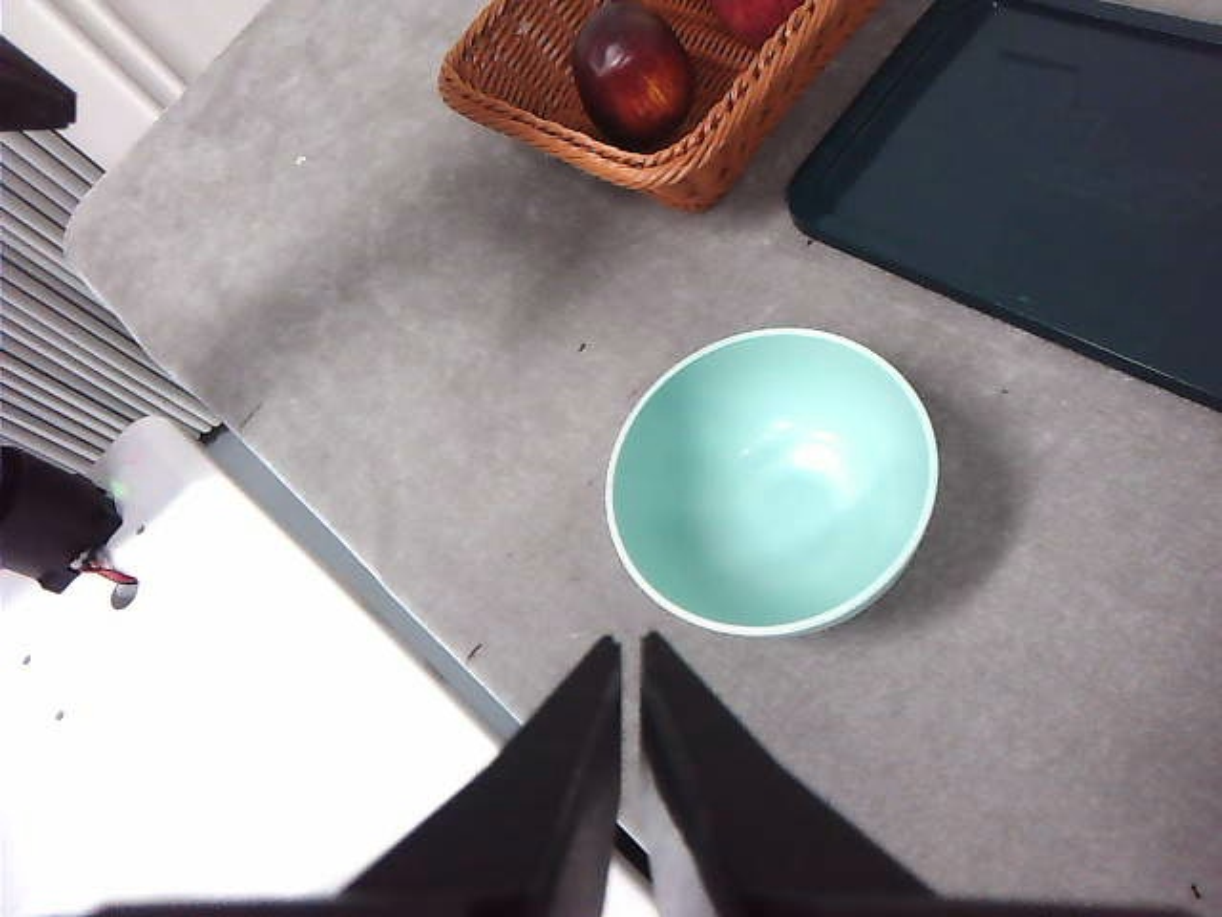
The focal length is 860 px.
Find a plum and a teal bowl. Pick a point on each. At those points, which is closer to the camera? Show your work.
Plum: at (631, 65), depth: about 41.9 cm
Teal bowl: at (774, 480), depth: about 36.5 cm
Depths: 36.5 < 41.9
Answer: teal bowl
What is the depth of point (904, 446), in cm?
33.0
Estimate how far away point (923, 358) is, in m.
0.366
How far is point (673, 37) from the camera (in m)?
0.428
